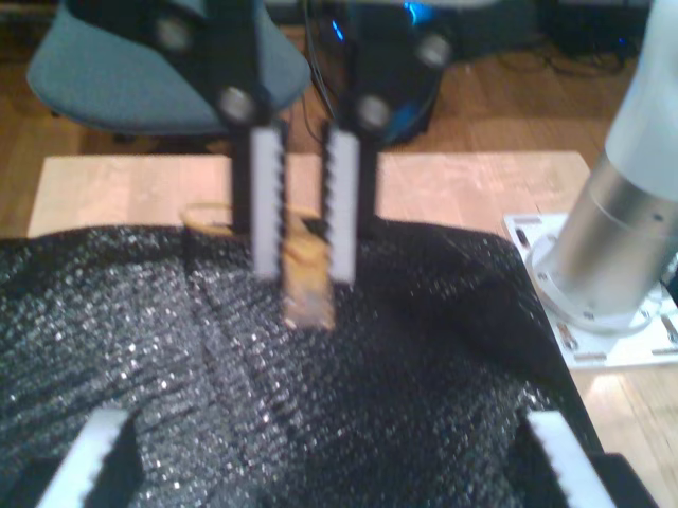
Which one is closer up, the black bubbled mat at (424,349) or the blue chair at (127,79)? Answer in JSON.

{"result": "black bubbled mat"}

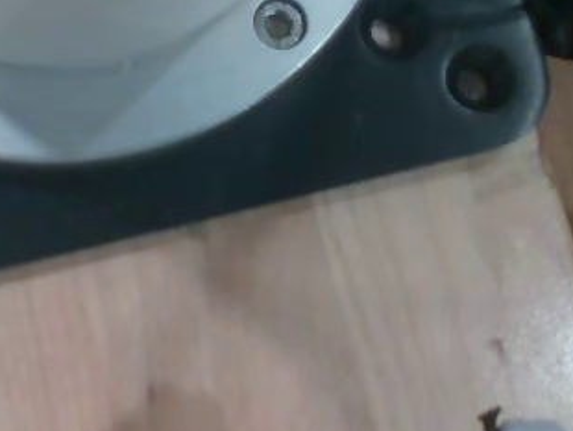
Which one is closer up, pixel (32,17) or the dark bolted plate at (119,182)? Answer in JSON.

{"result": "pixel (32,17)"}

